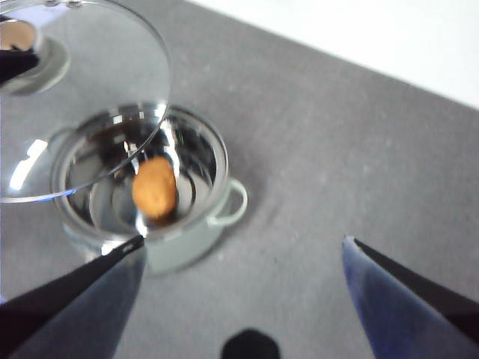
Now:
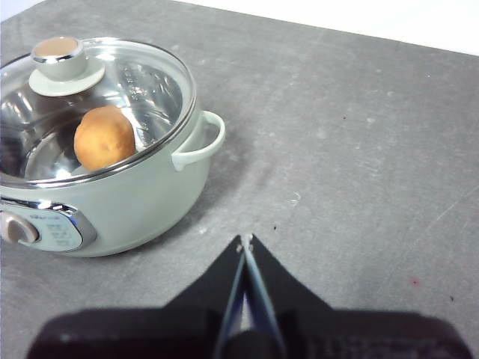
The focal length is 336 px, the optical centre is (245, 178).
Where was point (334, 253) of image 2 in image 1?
[317, 288]
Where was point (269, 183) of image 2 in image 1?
[276, 221]
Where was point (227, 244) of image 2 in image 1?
[238, 270]
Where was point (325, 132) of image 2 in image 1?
[326, 177]
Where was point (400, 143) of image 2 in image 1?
[386, 194]
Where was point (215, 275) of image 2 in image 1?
on the gripper
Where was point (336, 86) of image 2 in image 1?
[344, 129]
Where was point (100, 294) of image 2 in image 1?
[146, 300]
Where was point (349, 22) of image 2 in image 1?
[367, 58]
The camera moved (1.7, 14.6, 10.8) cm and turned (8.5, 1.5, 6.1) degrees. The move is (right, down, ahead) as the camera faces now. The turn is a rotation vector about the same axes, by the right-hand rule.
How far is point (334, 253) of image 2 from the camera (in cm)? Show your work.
Match in image 1: (317, 288)
Lens distortion: small
With the camera's turn undone = (317, 288) rotated by (-8.5, -1.5, -6.1) degrees = (327, 337)
Disparity in y = 337 − 253 = 84 px
Pixels from centre = 337 − 178 = 159 px
Depth = (focal length × move down − pixels from centre × move ahead) / disparity = (336 × 14.6 − 159 × 10.8) / 84 = (4905.6 − 1717.2) / 84 = 3188.4 / 84 = 38.0 cm
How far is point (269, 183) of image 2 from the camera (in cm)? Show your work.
Match in image 1: (276, 221)
Lens distortion: small
With the camera's turn undone = (276, 221) rotated by (-8.5, -1.5, -6.1) degrees = (275, 270)
Disparity in y = 270 − 183 = 87 px
Pixels from centre = 270 − 178 = 92 px
Depth = (focal length × move down − pixels from centre × move ahead) / disparity = (336 × 14.6 − 92 × 10.8) / 87 = (4905.6 − 993.6) / 87 = 3912 / 87 = 45.0 cm
